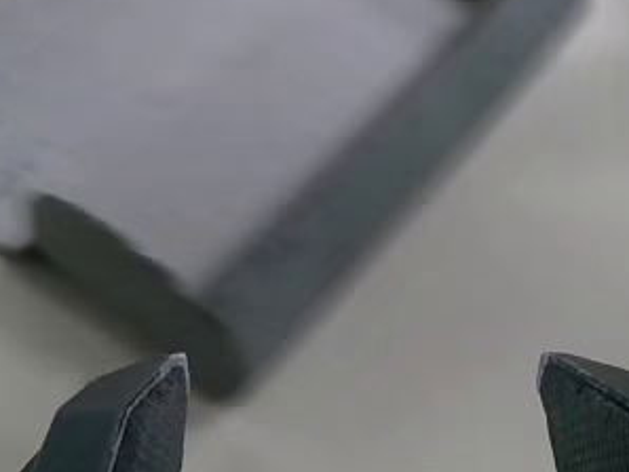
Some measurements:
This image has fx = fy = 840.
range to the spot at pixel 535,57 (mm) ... 216
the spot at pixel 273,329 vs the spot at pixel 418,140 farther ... spot at pixel 418,140
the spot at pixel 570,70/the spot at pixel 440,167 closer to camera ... spot at pixel 440,167
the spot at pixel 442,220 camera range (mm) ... 203
